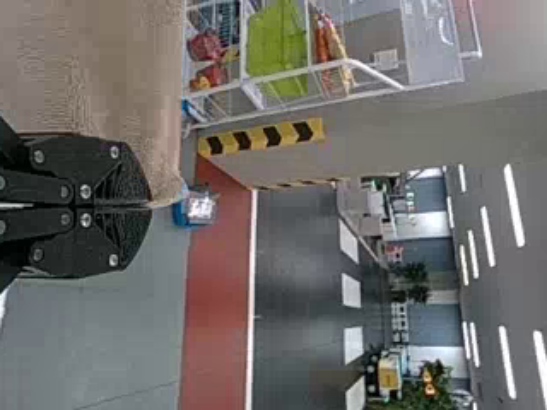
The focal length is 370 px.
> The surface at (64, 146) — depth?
approximately 15.4 cm
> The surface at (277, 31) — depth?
approximately 144.1 cm
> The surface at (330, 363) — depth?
approximately 505.1 cm
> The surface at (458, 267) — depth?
approximately 1174.0 cm
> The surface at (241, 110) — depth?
approximately 207.2 cm
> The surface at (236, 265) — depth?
approximately 267.9 cm
